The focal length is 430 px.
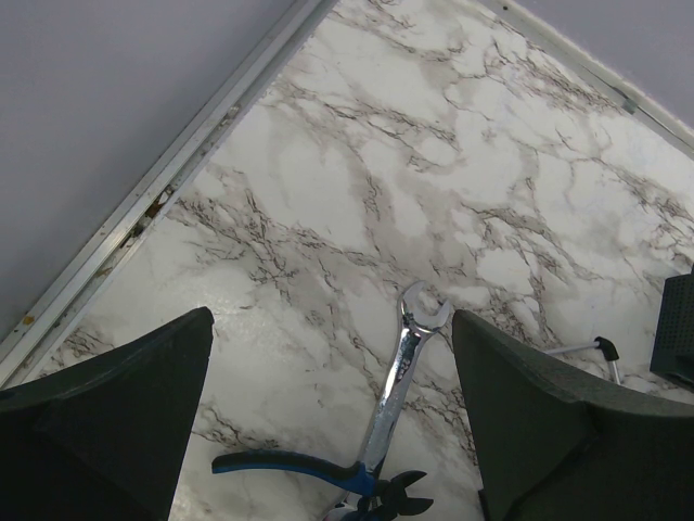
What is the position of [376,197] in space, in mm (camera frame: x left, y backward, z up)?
(-23, -367, 59)

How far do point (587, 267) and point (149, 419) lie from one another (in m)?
0.411

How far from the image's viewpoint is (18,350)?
0.293m

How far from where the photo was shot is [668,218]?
0.445 metres

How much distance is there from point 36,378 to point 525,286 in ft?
1.272

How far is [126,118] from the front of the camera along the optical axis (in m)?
0.301

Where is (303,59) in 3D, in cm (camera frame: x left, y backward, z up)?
(4.3, -38.0, 18.5)

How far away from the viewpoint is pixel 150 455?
0.338 ft

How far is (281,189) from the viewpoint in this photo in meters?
0.348

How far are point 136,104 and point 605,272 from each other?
43.3 cm

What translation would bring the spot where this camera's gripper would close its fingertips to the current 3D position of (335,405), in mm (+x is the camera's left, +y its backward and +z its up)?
(5, -171, -86)

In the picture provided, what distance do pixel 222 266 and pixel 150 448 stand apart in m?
0.229

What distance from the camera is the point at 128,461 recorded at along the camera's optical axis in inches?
3.66

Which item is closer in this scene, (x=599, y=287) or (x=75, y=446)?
(x=75, y=446)

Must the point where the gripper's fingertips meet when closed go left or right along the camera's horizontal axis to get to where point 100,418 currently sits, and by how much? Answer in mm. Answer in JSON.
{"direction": "left", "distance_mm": 43}

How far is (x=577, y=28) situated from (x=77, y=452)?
0.573m

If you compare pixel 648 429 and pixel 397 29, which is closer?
pixel 648 429

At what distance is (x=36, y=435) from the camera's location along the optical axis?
2.60 inches

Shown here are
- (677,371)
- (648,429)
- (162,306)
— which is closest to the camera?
(648,429)

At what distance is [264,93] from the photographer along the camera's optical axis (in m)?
0.363

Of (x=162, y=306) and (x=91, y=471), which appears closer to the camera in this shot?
(x=91, y=471)

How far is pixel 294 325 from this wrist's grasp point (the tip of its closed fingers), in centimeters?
18.2

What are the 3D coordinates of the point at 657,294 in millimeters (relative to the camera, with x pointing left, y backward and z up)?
(-306, -419, -29)

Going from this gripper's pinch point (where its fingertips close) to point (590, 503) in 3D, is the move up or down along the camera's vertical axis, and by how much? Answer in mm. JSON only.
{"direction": "down", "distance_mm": 19}

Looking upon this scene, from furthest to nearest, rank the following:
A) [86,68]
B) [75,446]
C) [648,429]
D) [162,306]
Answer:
1. [162,306]
2. [86,68]
3. [75,446]
4. [648,429]

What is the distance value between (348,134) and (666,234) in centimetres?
34.8

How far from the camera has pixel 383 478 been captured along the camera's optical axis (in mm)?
317
